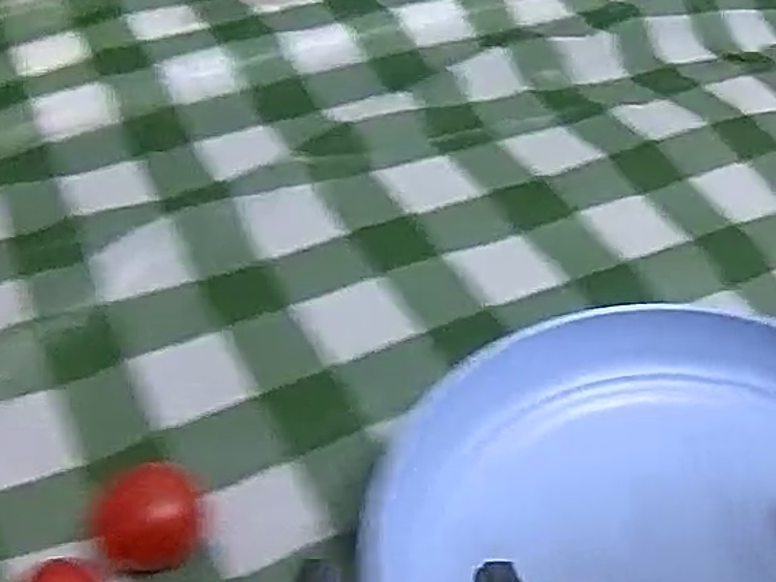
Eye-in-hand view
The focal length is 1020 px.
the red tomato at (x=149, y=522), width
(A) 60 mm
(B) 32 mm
(B)
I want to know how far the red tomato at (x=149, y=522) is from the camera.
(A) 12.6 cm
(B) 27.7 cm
(B)
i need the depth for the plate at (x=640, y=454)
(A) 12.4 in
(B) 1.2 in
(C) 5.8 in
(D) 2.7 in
(A)
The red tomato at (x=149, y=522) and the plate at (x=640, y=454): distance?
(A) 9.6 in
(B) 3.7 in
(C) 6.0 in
(C)
